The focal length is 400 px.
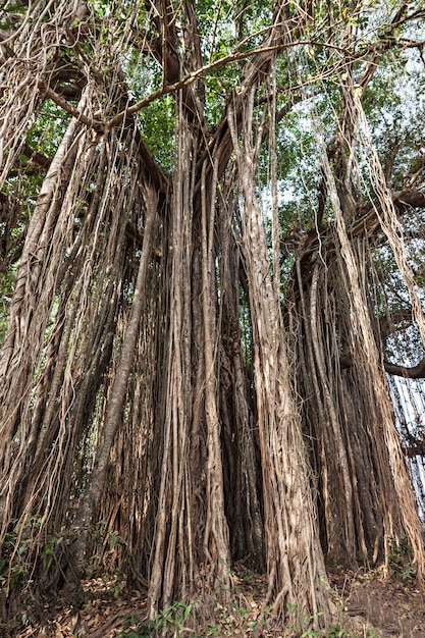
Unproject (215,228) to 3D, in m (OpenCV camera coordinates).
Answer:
(0.03, -0.77, 3.41)

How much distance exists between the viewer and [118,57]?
225 cm

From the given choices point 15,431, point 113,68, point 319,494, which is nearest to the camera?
point 15,431

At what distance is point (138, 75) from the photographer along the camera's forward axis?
9.36 ft

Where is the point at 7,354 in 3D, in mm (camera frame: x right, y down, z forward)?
(-893, 153, 1735)

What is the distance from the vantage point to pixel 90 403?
281 centimetres

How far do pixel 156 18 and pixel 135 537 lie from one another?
339cm

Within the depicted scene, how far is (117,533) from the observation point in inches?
95.0

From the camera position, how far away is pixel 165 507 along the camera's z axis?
2062 millimetres

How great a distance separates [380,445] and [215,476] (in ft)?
5.76

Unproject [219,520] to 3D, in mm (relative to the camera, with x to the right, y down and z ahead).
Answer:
(37, 1038, 2053)

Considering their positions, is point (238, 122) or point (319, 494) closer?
point (238, 122)

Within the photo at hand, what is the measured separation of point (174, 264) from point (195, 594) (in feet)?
5.99

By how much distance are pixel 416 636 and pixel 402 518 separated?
3.34ft

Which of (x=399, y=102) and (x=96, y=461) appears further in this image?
(x=399, y=102)

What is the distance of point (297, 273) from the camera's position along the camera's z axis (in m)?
4.15

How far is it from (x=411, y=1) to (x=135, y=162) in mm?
2014

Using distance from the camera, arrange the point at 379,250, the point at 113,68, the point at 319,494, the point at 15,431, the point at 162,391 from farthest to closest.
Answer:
1. the point at 379,250
2. the point at 319,494
3. the point at 162,391
4. the point at 113,68
5. the point at 15,431

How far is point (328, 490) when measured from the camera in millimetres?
3455

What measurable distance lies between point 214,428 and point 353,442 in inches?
78.7

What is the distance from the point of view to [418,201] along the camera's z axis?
3521mm

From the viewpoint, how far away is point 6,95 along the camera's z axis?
1733mm
